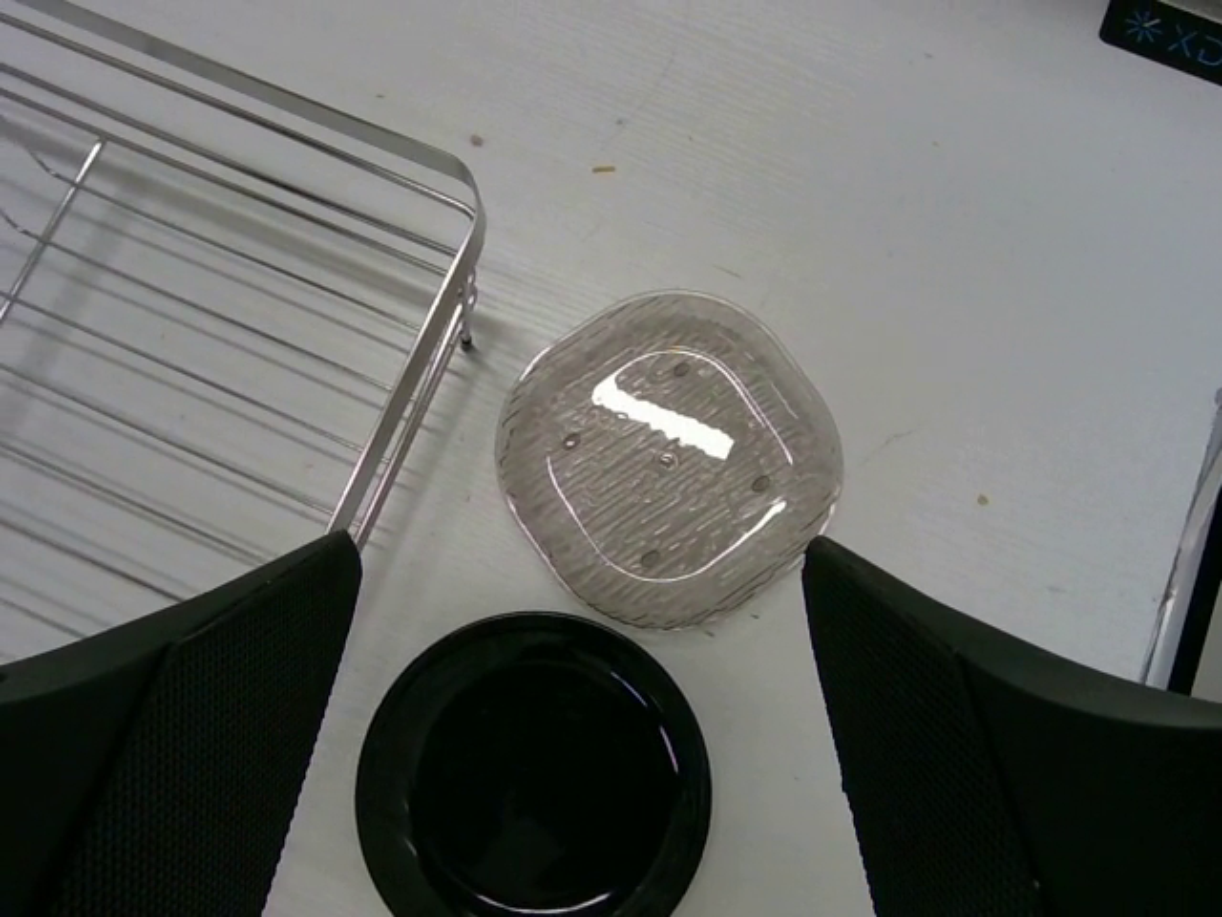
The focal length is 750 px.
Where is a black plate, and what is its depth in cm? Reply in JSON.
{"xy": [531, 778], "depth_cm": 32.1}
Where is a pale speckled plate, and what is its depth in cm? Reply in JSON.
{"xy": [673, 467], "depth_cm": 35.2}
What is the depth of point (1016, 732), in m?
0.07
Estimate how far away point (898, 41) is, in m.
0.39
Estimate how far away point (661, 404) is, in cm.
35.6
